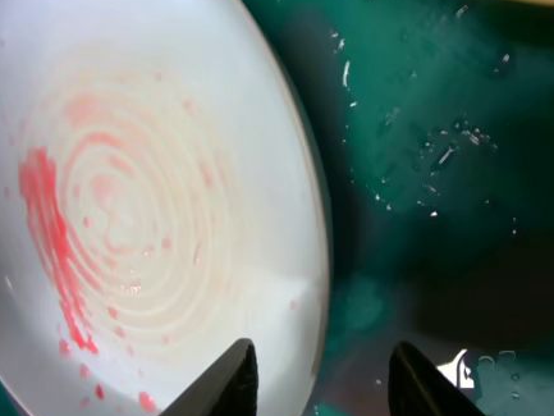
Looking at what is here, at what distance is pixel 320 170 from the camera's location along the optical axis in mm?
107

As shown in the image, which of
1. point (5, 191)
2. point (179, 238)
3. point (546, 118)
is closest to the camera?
point (546, 118)

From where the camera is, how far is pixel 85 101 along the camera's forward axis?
5.82 inches

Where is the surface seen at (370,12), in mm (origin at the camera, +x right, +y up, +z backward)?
(21, 44, -92)

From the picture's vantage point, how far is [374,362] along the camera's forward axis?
0.364 feet

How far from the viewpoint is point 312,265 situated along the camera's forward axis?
112 millimetres

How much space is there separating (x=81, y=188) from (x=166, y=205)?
0.042 m

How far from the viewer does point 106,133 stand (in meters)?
0.146

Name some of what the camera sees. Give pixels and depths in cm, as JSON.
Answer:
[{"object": "plate", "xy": [134, 201], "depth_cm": 14.6}]

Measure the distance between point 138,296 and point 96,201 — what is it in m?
0.037

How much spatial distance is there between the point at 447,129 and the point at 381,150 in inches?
0.62

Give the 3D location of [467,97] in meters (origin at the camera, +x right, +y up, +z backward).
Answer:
(0.041, 0.024, -0.085)

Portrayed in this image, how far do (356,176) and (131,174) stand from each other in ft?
0.260

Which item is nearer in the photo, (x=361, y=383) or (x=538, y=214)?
(x=538, y=214)

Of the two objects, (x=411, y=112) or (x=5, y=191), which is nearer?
(x=411, y=112)

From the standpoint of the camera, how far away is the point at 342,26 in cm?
9.7

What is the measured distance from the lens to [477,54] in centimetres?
8.3

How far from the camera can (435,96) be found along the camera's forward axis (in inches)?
3.49
